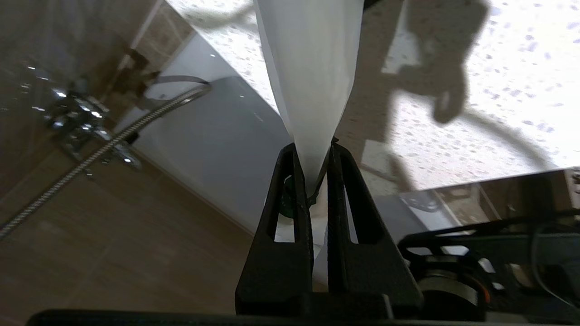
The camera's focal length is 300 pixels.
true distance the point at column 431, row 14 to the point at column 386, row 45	2.7 centimeters
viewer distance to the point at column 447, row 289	36.6 centimeters
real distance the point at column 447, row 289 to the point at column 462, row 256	4.7 centimeters
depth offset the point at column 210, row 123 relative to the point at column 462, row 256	64.6 centimeters
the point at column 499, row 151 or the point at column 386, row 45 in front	the point at column 386, row 45
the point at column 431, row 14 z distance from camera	14.5 centimeters
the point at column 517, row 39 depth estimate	14.1 centimeters
